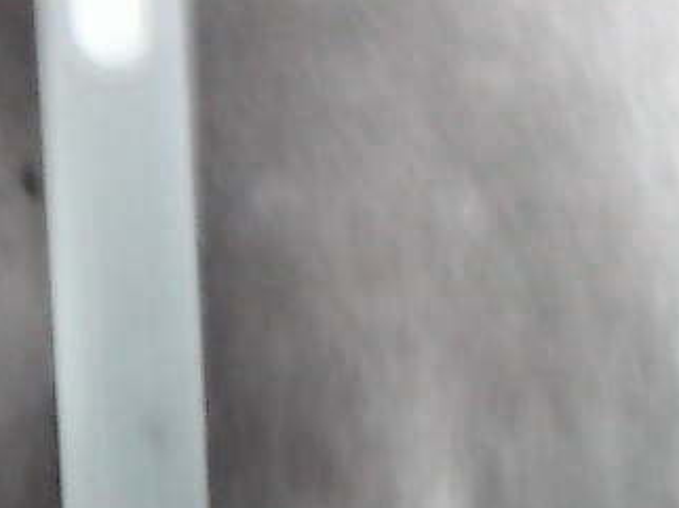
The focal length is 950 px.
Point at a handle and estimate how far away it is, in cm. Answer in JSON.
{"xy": [127, 403], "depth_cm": 12.0}
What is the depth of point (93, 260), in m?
0.120
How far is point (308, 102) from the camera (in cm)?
14.7
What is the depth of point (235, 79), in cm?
14.5
